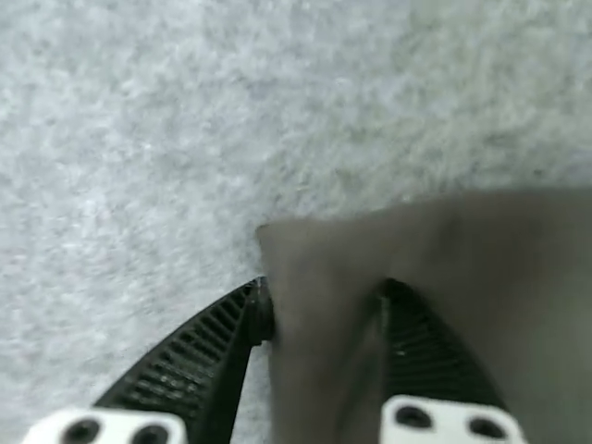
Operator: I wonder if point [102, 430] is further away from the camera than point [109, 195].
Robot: No
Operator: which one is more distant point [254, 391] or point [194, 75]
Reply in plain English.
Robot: Probably point [254, 391].
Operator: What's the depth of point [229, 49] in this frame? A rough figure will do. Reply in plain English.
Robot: Point [229, 49] sits about 10 cm away.
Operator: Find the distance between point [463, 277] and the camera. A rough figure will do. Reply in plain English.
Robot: 12 cm.
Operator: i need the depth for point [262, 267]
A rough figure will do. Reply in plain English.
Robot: Around 11 cm.
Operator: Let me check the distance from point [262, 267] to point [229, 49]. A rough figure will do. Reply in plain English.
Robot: Roughly 6 cm in a straight line.
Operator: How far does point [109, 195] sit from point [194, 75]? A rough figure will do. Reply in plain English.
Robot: I'd say 4 cm.
